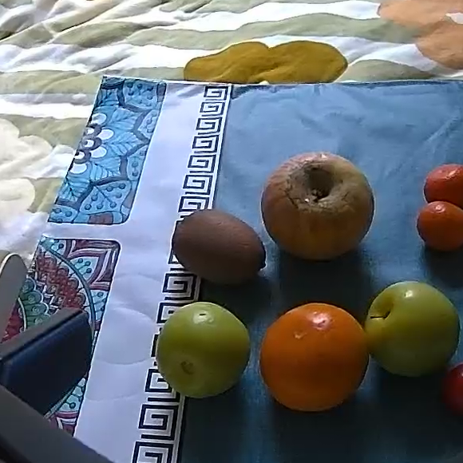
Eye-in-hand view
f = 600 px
Prompt: If the orange at (316, 346) slides left in the image, does the sideways gap between it and the green apple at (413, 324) get smaller?
(a) yes
(b) no
Response: b

Prompt: In the camera view, does sliding the orange at (316, 346) toward the kiwi mean moving it left or right?
(a) right
(b) left
Response: b

Prompt: Would turning the camera right swing it toward or away from the green apple?
(a) away from
(b) toward
Response: b

